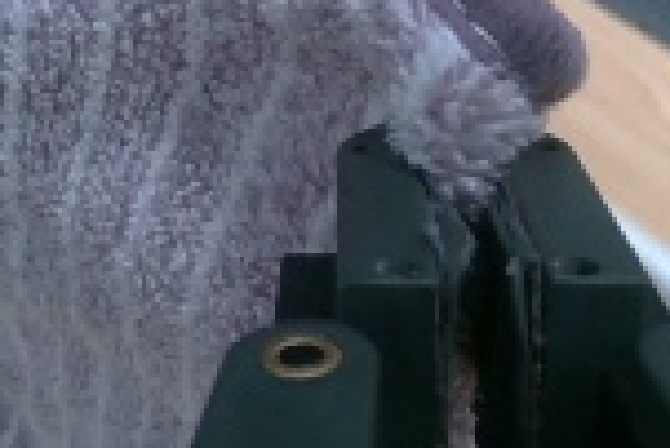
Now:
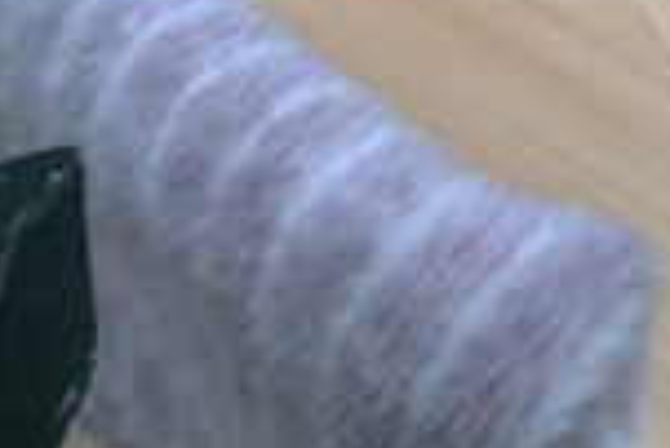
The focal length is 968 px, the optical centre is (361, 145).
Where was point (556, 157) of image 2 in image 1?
hidden
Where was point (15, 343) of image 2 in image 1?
on the gripper
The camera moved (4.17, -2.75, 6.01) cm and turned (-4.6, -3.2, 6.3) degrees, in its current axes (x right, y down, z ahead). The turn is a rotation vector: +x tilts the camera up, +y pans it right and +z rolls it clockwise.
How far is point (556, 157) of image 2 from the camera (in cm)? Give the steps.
In image 1: hidden, so can't triangulate
Depth ≈ 36.3 cm
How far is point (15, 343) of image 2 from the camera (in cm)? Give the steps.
In image 1: it moves with the camera, so can't triangulate
Depth ≈ 7.6 cm
